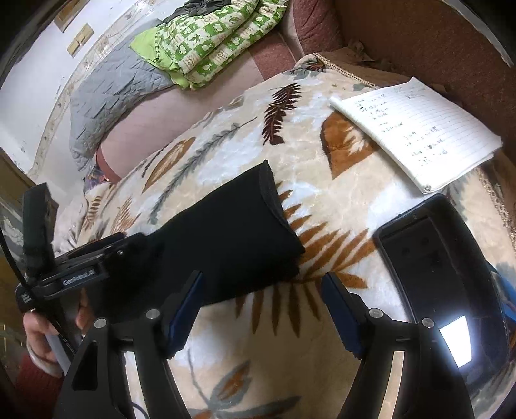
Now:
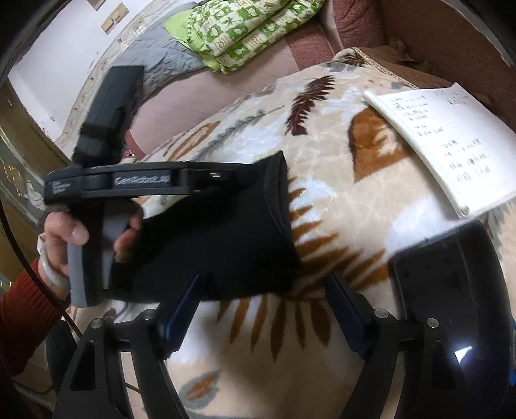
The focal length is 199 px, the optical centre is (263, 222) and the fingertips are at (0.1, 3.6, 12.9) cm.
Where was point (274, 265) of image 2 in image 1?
[279, 256]
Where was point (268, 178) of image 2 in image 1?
[262, 184]
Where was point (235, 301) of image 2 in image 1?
[249, 294]
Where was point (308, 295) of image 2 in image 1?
[311, 275]
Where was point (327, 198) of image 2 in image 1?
[312, 195]
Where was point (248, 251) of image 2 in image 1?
[254, 250]
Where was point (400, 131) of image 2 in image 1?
[366, 131]
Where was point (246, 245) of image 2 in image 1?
[252, 245]
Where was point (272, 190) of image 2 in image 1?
[269, 194]
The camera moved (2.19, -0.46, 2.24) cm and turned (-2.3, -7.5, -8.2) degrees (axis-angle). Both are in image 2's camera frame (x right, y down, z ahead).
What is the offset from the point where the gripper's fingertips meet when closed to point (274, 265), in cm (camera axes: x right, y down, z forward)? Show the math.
Same point in image 1: (279, 256)
Lens distortion: small
Without the rotation = (279, 256) rotated by (2.3, 7.5, 8.2) degrees = (301, 252)
Shift in x = 301 − 274 = 27 px
Pixels from centre = 301 − 263 = 38 px
Depth = (focal length × move right − pixels from centre × move ahead) / shift = (199 × 2.19 − 38 × 2.24) / 27 = (435.81 − 85.12) / 27 = 350.69 / 27 = 13.0 cm
Right of the camera = (x − centre x) × depth / focal length = (274 − 263) × 13.0 / 199 = 0.7 cm
Down from the camera = (y − centre y) × depth / focal length = (265 − 222) × 13.0 / 199 = 2.8 cm
Offset = (right, down, depth) − fingertips = (0.7, 2.8, 13.0) − (0.1, 3.6, 12.9) = (0.6, -0.8, 0.1) cm
Between the fingers? yes
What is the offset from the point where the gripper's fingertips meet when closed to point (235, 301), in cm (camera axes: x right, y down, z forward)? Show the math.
Same point in image 1: (249, 294)
Lens distortion: small
Without the rotation = (249, 294) rotated by (2.3, 7.5, 8.2) degrees = (266, 284)
Shift in x = 266 − 235 = 31 px
Pixels from centre = 266 − 263 = 3 px
Depth = (focal length × move right − pixels from centre × move ahead) / shift = (199 × 2.19 − 3 × 2.24) / 31 = (435.81 − 6.72) / 31 = 429.09 / 31 = 13.8 cm
Right of the camera ≈ -2.1 cm
Down from the camera ≈ 5.8 cm
Offset = (right, down, depth) − fingertips = (-2.1, 5.8, 13.8) − (0.1, 3.6, 12.9) = (-2.2, 2.2, 0.9) cm
Between the fingers? no
